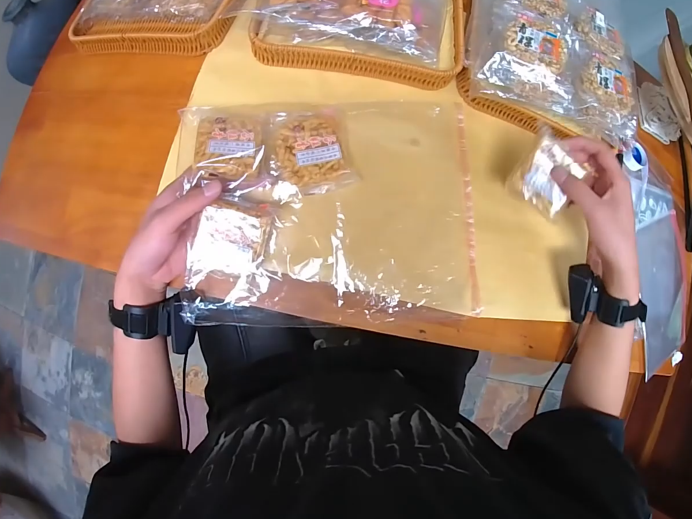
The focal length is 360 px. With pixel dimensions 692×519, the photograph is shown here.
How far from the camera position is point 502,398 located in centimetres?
111.0

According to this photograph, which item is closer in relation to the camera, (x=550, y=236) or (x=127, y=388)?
(x=127, y=388)

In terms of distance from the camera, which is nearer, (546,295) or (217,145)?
(217,145)

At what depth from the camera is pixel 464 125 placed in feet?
1.28

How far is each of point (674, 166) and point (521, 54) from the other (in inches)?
18.23

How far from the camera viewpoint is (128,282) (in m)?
0.30

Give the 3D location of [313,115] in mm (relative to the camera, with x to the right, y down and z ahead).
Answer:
(-35, -152, 354)

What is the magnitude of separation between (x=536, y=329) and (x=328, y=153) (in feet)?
1.07

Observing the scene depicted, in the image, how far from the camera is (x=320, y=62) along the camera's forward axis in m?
0.36

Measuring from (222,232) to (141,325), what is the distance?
0.13 metres

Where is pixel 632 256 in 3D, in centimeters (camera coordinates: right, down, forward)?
(29.2, -0.9, 27.7)

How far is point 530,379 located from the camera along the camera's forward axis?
1116 mm

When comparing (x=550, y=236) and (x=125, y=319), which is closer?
(x=125, y=319)

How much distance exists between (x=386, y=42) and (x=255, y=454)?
1.383ft

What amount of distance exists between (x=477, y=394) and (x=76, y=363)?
4.844 ft

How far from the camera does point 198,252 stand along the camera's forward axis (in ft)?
1.04

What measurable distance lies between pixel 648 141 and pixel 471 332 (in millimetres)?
503

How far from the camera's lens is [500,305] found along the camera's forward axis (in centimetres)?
37.8

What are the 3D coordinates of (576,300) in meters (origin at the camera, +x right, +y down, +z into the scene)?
(0.264, 0.043, 0.345)

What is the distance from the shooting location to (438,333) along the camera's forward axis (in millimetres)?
384

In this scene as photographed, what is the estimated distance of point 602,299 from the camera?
31.6cm
